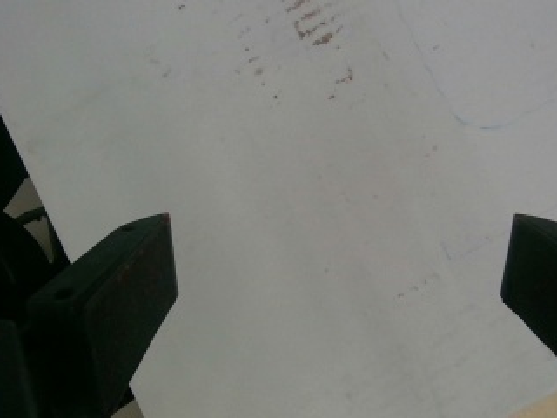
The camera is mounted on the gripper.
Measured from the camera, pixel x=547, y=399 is 27.0 cm away.
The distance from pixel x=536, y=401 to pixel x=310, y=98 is 28.4 cm.
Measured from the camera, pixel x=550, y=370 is 27.1 cm away.
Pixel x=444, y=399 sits 27.3 cm from the camera.
